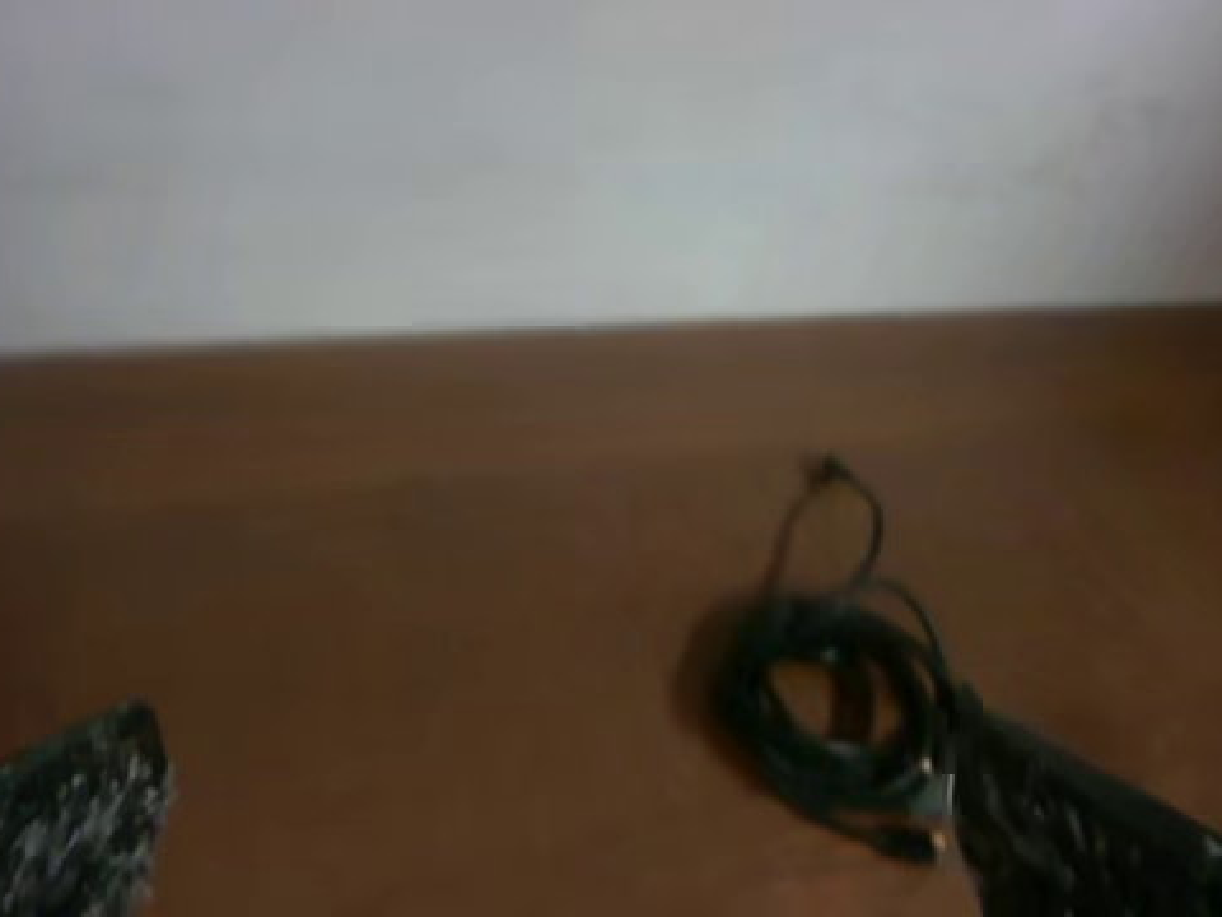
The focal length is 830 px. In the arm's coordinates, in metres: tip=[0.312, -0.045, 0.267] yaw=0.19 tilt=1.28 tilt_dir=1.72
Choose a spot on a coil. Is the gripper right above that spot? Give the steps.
Coil: pixel (843, 701)
Where the gripper would land: below the image
Offset right in the image ≈ 0.175 m
Offset up in the image ≈ 0.184 m
Image right, in the arm's axes = (cos(yaw), sin(yaw)) = (cos(0.19), sin(0.19)) = (0.982, 0.189)
Image up, in the arm's axes = (-sin(yaw), cos(yaw)) = (-0.189, 0.982)
Move = offset right × image right + offset up × image up = 0.175 × (0.982, 0.189) + 0.184 × (-0.189, 0.982) = (0.137, 0.214) m
Target = tip + move = (0.312, -0.045) + (0.137, 0.214) = (0.449, 0.169) m
Distance to move = √(0.137² + 0.214²) = 0.254 m
Lined up (within 0.02 m)? 0.254 ≥ 0.02, so no
